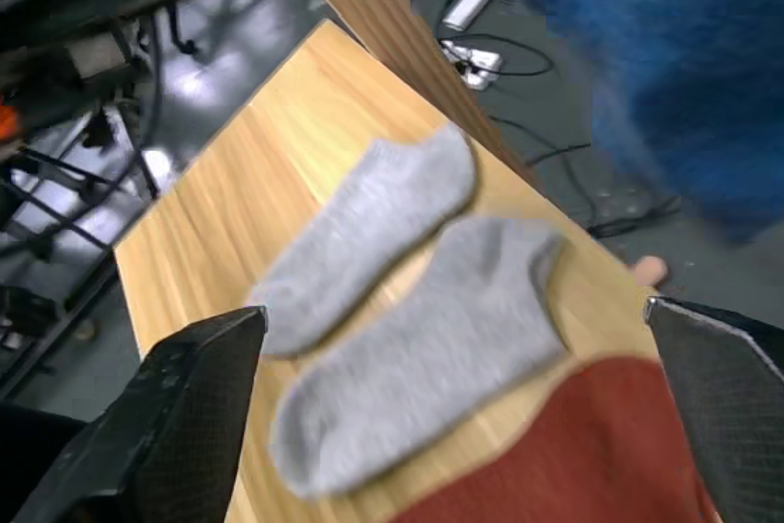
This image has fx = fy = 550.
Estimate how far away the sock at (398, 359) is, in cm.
29.2
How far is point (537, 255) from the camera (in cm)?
28.4
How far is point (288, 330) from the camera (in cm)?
35.4
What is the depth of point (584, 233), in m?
0.286
